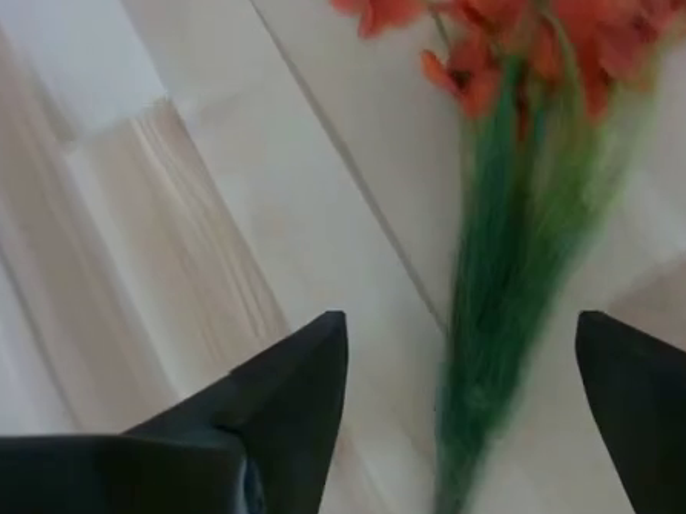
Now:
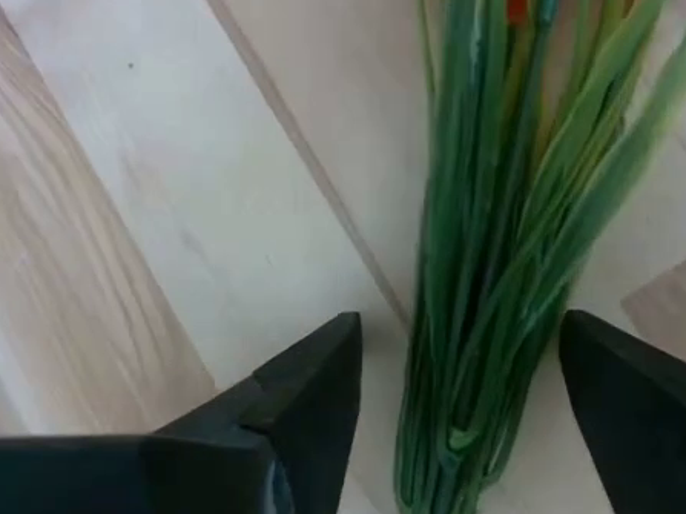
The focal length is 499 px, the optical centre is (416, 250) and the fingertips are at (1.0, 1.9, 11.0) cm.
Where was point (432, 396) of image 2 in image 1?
[462, 375]
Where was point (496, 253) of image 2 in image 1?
[511, 287]
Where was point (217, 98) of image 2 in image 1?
[315, 179]
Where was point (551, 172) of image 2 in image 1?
[543, 238]
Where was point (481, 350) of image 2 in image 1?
[498, 348]
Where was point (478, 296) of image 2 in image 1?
[499, 315]
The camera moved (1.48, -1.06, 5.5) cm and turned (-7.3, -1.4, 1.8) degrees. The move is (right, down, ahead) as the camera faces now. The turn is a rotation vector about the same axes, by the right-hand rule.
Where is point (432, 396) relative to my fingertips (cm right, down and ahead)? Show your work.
Match in image 1: (462, 375)
Lens distortion: small
Corrected for the turn = (462, 375) rotated by (7.3, 1.4, -1.8) degrees = (476, 308)
Shift in y = 308 - 396 = -88 px
Pixels from centre = 308 - 250 = 58 px
Depth = (focal length × move down - pixels from centre × move ahead) / shift = (499 × (-1.06) - 58 × 5.5) / (-88) = (-528.94 - 319) / (-88) = -847.94 / (-88) = 9.6 cm
Right of the camera = (x - centre x) × depth / focal length = (432 - 416) × 9.6 / 499 = 0.3 cm
Down from the camera = (y - centre y) × depth / focal length = (396 - 250) × 9.6 / 499 = 2.8 cm
From the fingertips = (right, down, depth) - fingertips = (0.3, 2.8, 9.6) - (1.0, 1.9, 11.0) = (-0.7, 0.9, -1.4) cm
Is that point where the fingertips would close? yes
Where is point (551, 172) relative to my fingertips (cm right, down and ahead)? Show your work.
Match in image 1: (543, 238)
Lens distortion: small
Corrected for the turn = (543, 238) rotated by (7.3, 1.4, -1.8) degrees = (556, 169)
Shift in x = 556 - 551 = 5 px, too small to triangulate
Estimated depth ≈ 9.7 cm
Right of the camera = (x - centre x) × depth / focal length = (551 - 416) × 9.7 / 499 = 2.6 cm
Down from the camera = (y - centre y) × depth / focal length = (172 - 250) × 9.7 / 499 = -1.5 cm
From the fingertips = (right, down, depth) - fingertips = (2.6, -1.5, 9.7) - (1.0, 1.9, 11.0) = (1.6, -3.4, -1.3) cm
Is that point where the fingertips would close? no
